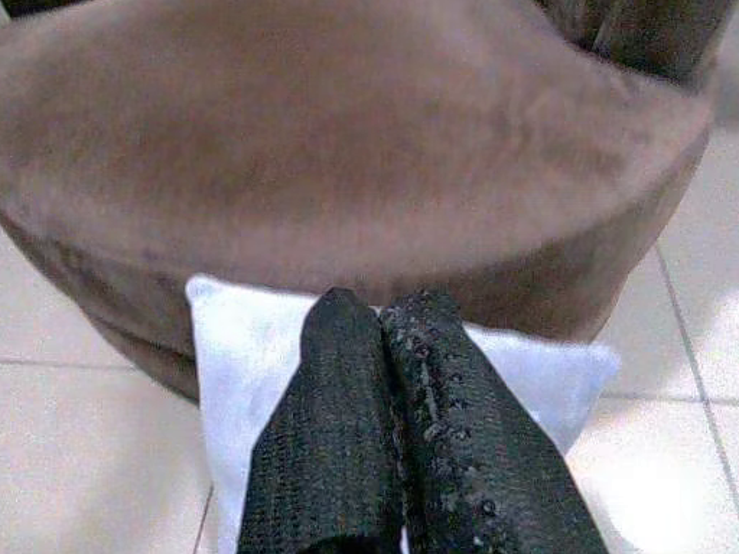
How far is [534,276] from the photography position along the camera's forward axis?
1.506 feet

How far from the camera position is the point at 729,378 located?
0.740m

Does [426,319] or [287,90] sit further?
[287,90]

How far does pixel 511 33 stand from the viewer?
553 mm

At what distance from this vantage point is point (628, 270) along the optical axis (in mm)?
551

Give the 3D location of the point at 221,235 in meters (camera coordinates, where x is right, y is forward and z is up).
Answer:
(-0.110, 0.427, 0.030)

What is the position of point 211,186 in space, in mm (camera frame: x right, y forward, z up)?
(-121, 438, 68)

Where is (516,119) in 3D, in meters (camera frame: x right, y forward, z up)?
(0.113, 0.464, 0.123)

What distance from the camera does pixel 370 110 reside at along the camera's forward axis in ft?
1.530

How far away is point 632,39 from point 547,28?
0.302 ft

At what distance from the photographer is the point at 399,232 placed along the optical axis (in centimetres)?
42.2

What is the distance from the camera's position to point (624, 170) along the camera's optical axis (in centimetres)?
45.0

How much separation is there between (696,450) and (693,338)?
158 millimetres

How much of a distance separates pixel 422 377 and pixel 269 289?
0.368 metres

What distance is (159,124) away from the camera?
0.474 meters

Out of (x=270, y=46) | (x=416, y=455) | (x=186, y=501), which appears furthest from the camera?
(x=186, y=501)

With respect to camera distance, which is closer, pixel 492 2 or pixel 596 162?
pixel 596 162

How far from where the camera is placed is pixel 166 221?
43.6 centimetres

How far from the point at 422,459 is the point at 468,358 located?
0.60 inches

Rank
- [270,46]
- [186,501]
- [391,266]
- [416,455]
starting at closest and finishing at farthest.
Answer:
[416,455], [391,266], [270,46], [186,501]

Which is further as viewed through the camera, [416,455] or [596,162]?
[596,162]

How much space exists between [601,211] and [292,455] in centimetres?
43.0

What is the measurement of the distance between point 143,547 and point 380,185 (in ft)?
1.684
